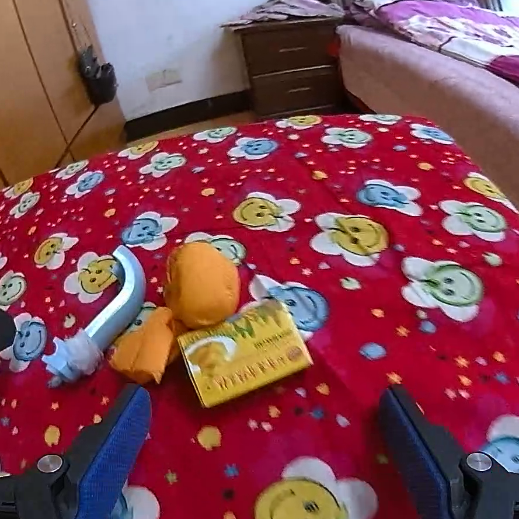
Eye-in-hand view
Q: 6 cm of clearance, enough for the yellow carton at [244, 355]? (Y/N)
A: Y
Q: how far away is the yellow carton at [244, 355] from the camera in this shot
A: 12.3 cm
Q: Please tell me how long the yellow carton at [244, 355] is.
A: 4.1 cm
